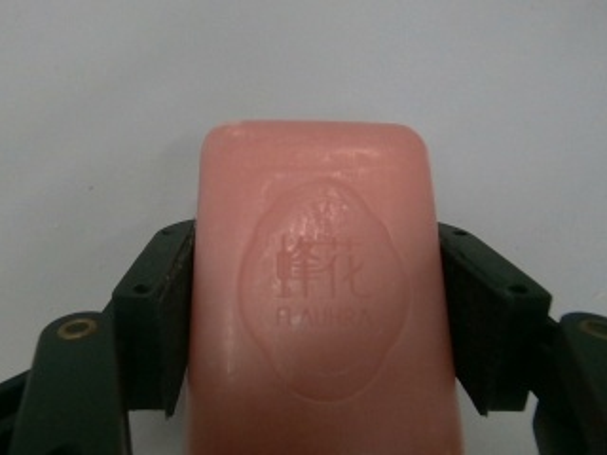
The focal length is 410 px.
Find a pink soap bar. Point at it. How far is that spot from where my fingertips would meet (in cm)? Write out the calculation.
Where the fingertips would meet: pixel (303, 251), depth ≈ 11.2 cm
Pink soap bar: pixel (323, 378), depth ≈ 7.1 cm
Forward = object depth - fingertip depth = 7.1 - 11.2 = -4.1 cm
Right of the fingertips ≈ 0.0 cm
Down from the fingertips ≈ 1.9 cm
Distance = sqrt(forward^2 + right^2 + down^2) = sqrt((-4.1)^2 + 0.0^2 + 1.9^2) = 4.5 cm
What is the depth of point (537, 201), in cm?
11.4
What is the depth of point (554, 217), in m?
0.113
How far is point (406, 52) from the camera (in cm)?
13.0
